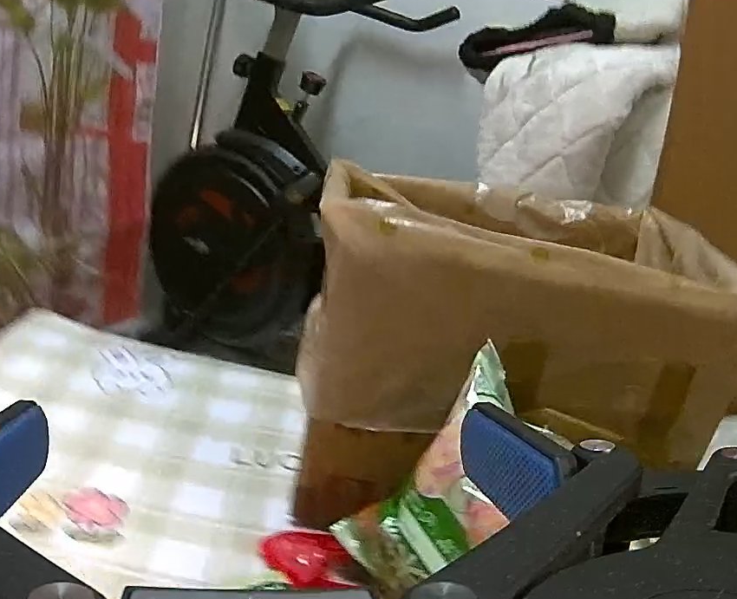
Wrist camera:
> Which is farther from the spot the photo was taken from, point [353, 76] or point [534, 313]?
Point [353, 76], I'd say.
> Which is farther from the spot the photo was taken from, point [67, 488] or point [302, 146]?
Point [302, 146], I'd say.
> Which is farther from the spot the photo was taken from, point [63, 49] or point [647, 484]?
Point [63, 49], I'd say.
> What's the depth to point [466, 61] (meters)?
It's about 1.191 metres away.
